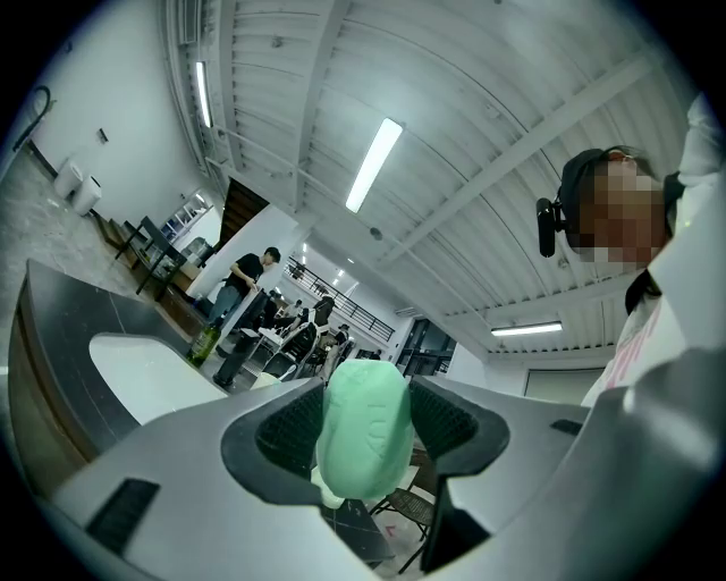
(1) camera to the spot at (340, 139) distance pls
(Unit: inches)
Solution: 62.7 inches
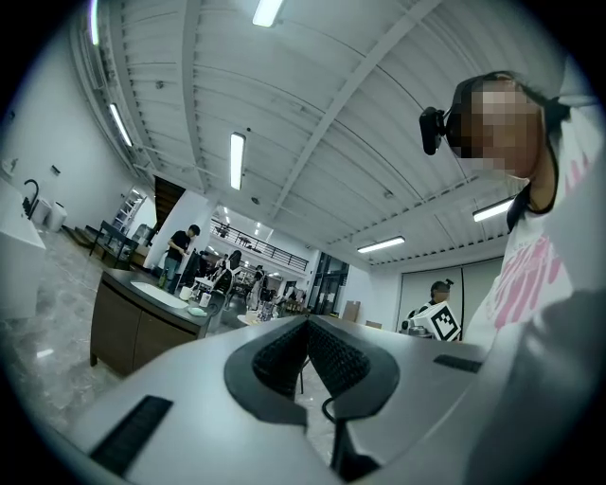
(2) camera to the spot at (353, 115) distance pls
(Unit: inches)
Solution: 45.6 inches
